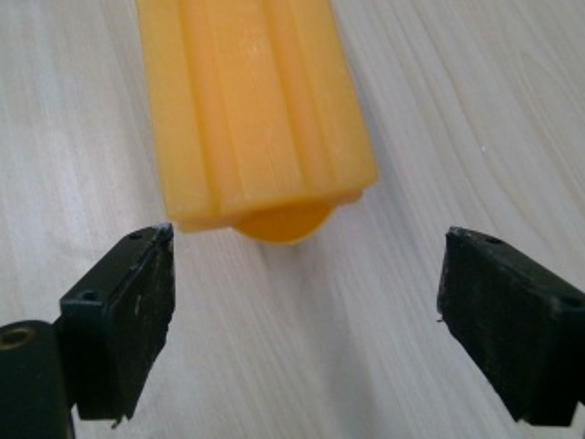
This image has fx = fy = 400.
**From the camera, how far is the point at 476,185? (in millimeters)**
227 mm

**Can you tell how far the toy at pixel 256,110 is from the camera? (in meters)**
0.133 m

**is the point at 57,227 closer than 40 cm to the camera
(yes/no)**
yes

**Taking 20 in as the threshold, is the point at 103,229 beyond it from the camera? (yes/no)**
no

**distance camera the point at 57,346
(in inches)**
2.4 in

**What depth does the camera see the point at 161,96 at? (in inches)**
5.3 in

